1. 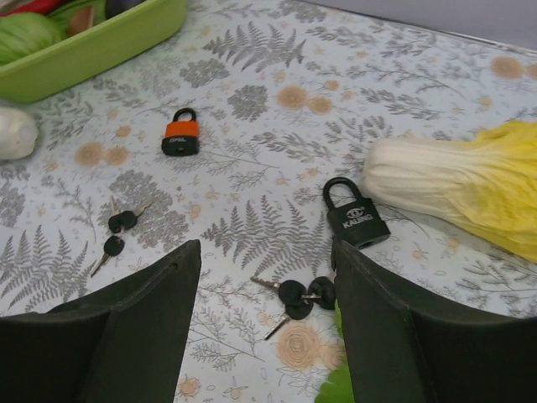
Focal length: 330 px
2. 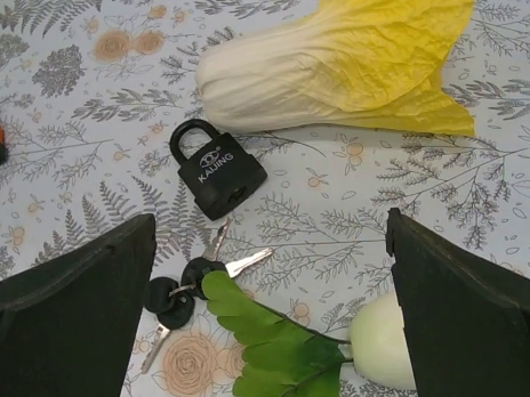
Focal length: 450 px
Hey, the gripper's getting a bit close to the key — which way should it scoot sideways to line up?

left

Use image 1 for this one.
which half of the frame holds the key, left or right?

left

